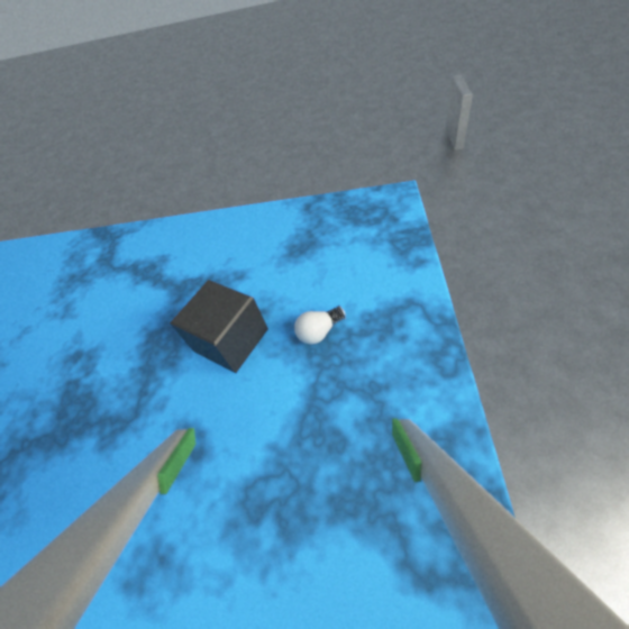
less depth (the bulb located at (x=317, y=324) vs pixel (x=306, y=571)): Pixel (x=306, y=571).
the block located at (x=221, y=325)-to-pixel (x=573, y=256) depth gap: 105.9 cm.
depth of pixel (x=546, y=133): 173.7 cm.
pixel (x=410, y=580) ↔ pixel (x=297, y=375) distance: 13.3 cm.
